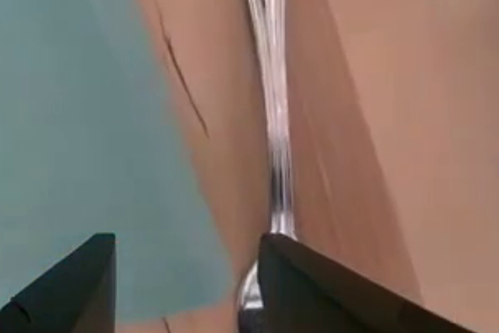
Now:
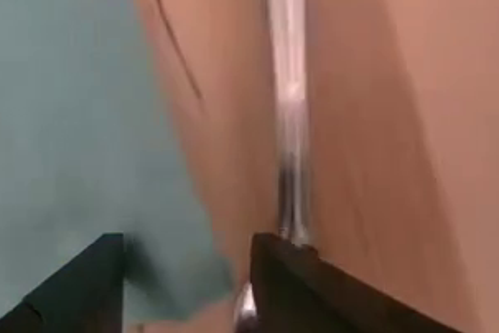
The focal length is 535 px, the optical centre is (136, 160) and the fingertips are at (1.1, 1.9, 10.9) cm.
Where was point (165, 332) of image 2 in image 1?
[181, 315]
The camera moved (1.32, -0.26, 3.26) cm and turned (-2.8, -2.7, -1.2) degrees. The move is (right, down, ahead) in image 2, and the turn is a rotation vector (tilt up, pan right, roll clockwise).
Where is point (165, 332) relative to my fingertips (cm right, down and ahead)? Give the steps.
Same point in image 1: (181, 315)
Lens distortion: small
Corrected for the turn = (181, 315) rotated by (2.8, 2.7, 1.2) degrees = (203, 289)
Disparity in y = 289 - 332 = -43 px
Pixels from centre = 289 - 160 = 129 px
Depth = (focal length * move down - pixels from centre * move ahead) / disparity = (535 * (-0.26) - 129 * 3.26) / (-43) = (-139.1 - 420.54) / (-43) = -559.64 / (-43) = 13.0 cm
Right of the camera = (x - centre x) * depth / focal length = (165 - 136) * 13.0 / 535 = 0.7 cm
Down from the camera = (y - centre y) * depth / focal length = (332 - 160) * 13.0 / 535 = 4.2 cm
Offset = (right, down, depth) - fingertips = (0.7, 4.2, 13.0) - (1.1, 1.9, 10.9) = (-0.4, 2.3, 2.1) cm
If I closed now, would that point be between the fingertips? no
